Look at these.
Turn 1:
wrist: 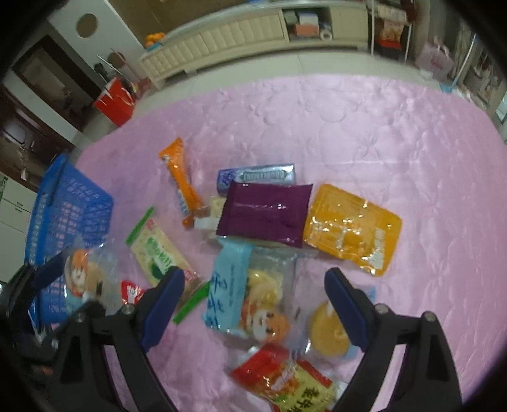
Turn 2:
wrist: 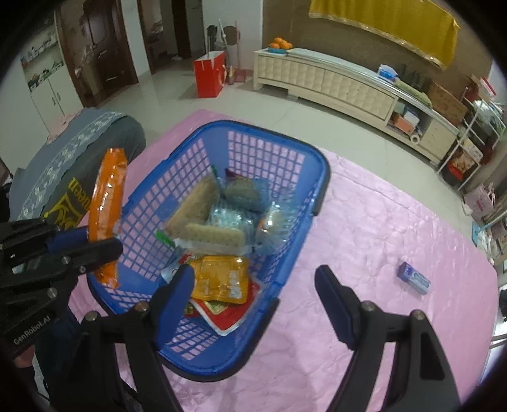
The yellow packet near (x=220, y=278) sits 228mm from the camera.
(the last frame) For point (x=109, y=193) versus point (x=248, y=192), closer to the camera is point (x=109, y=193).
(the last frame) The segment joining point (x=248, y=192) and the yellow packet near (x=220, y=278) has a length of 123mm.
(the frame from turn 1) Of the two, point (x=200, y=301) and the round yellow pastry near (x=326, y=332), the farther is point (x=200, y=301).
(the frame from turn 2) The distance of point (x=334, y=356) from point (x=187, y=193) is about 314mm.
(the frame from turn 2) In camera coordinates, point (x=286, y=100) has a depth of 1345mm.
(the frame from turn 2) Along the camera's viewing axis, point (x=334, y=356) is 200mm out.
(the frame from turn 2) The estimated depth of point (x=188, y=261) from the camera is 267mm.
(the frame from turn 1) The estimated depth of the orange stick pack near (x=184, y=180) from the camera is 199mm.
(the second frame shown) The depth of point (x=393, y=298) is 237mm.
